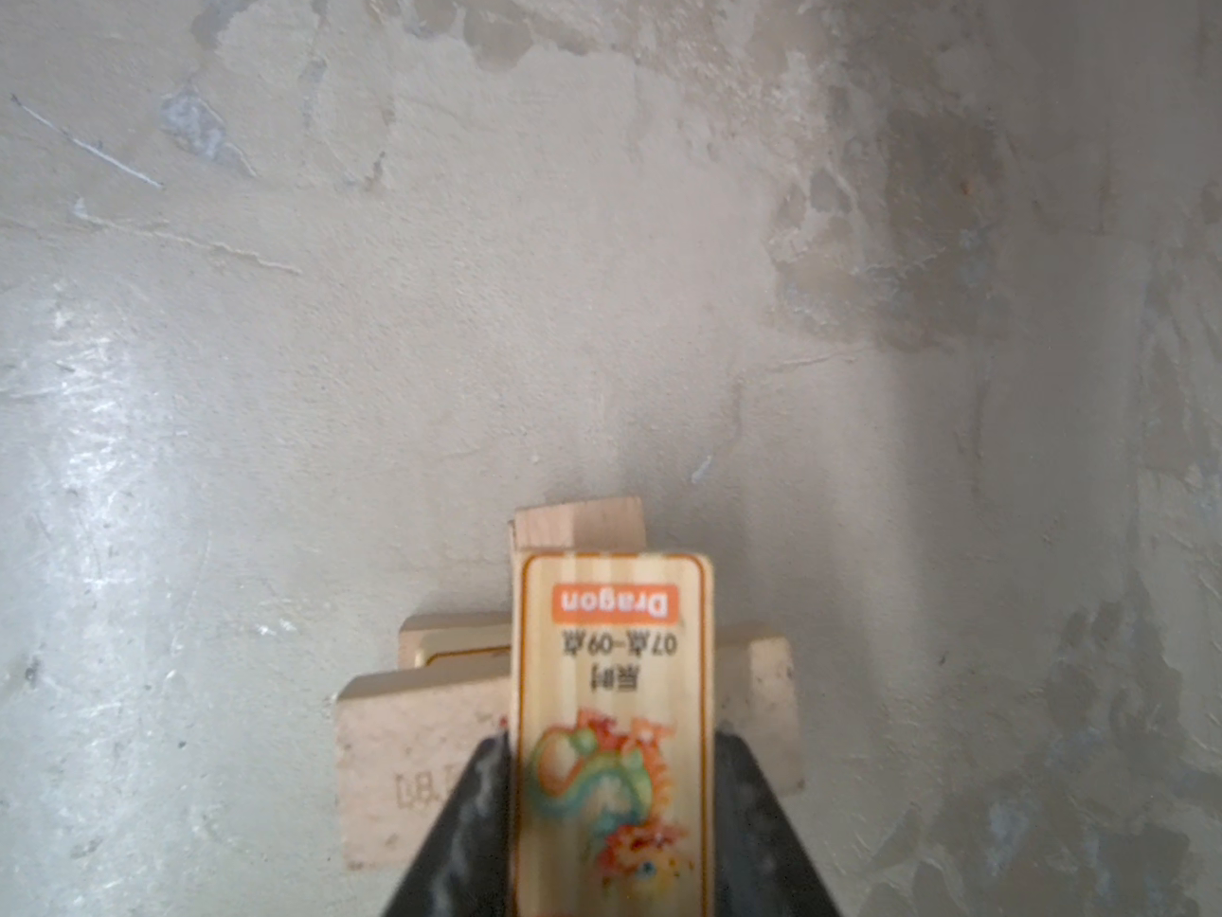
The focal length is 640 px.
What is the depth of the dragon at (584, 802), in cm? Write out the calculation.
Real size ≈ 1.9 cm
Edge pixels: (537, 809), (671, 791)
Apparent size = √((671 − 537)² + (809 − 791)²) = 135 px
Depth = focal length × real size ÷ apparent size = 640 × 1.9 ÷ 135 = 9.0 cm
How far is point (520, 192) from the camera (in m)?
0.181
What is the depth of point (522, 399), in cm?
17.8
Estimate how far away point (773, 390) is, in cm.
19.0
